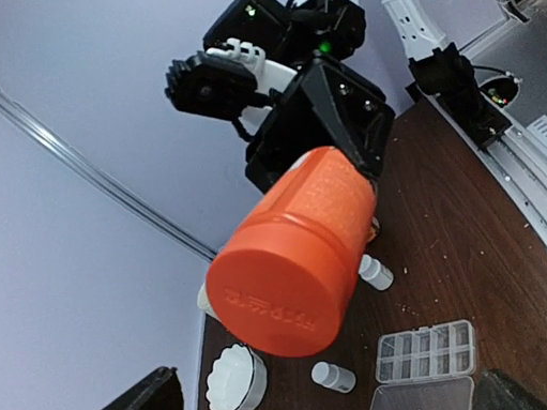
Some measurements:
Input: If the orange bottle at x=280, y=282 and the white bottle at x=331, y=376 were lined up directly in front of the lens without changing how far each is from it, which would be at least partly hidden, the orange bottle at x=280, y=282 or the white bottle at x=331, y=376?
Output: the white bottle
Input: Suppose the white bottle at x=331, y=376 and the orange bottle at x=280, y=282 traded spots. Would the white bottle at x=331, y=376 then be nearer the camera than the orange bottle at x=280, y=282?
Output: yes
